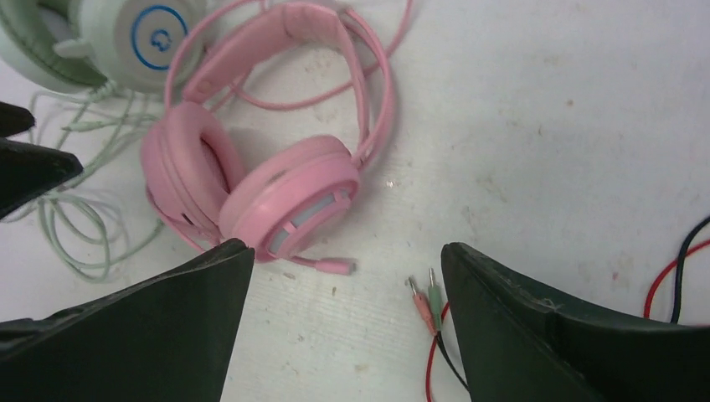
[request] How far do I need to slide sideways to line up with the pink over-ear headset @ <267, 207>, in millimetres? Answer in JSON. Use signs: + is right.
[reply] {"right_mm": -47}
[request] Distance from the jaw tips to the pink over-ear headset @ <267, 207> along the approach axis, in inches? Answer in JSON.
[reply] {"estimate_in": 2.1}
